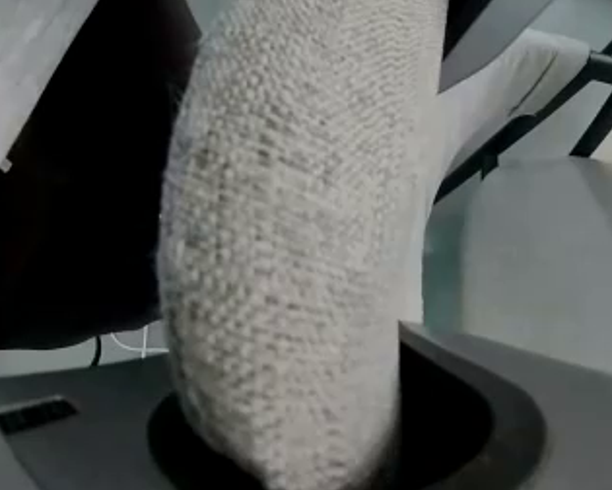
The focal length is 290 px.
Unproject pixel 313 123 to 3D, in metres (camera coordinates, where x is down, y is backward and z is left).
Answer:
(-0.029, -0.066, -0.001)

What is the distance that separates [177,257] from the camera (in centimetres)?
7.8

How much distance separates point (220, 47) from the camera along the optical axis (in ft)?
0.220

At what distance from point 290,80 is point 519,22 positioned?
0.084 m

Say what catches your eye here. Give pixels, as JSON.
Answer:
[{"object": "seat", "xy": [562, 265]}]

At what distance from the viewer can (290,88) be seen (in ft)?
0.212

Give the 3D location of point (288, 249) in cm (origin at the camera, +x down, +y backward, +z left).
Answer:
(0.1, -7.1, 0.4)

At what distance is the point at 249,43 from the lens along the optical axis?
0.213 ft

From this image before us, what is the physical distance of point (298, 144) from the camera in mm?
66

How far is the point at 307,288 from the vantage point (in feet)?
0.239

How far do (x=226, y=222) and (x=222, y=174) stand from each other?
1.2cm

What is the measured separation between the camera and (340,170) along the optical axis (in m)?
0.070

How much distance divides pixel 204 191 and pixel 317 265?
0.110ft

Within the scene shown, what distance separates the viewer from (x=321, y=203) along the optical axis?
70mm
